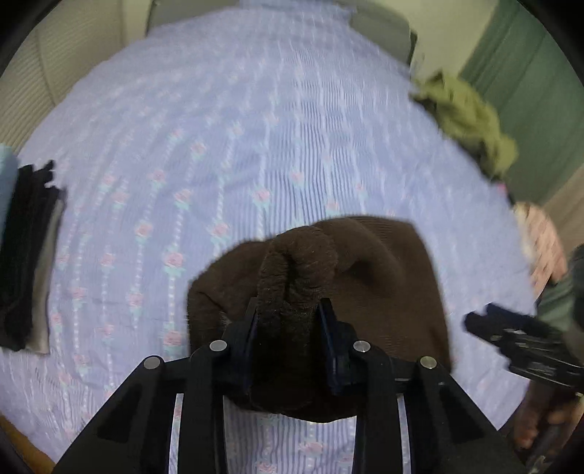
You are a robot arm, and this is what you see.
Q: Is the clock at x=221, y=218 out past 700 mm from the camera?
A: I can't answer that: there isn't a clock in the photo.
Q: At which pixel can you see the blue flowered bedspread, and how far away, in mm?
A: x=256, y=128, 330 mm
